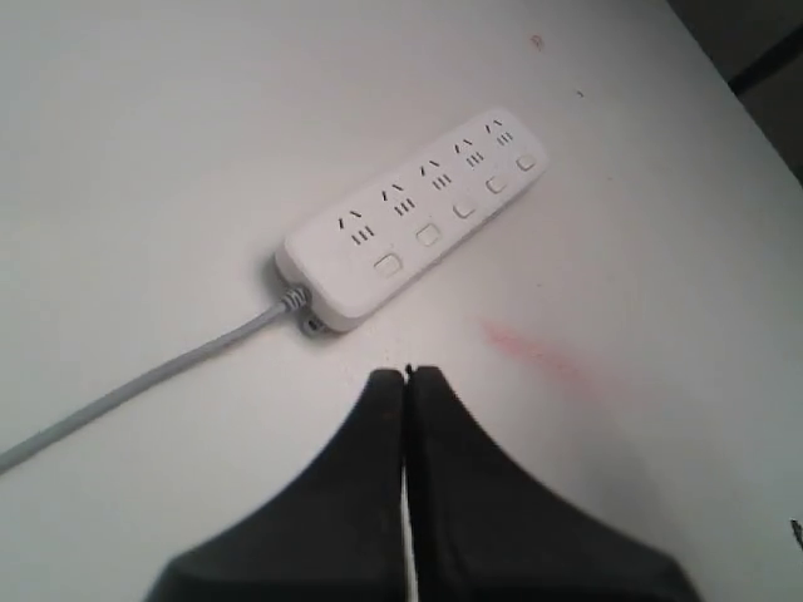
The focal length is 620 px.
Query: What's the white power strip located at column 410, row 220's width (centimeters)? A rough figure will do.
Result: 7 cm
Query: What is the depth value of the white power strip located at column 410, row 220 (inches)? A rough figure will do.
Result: 17 in
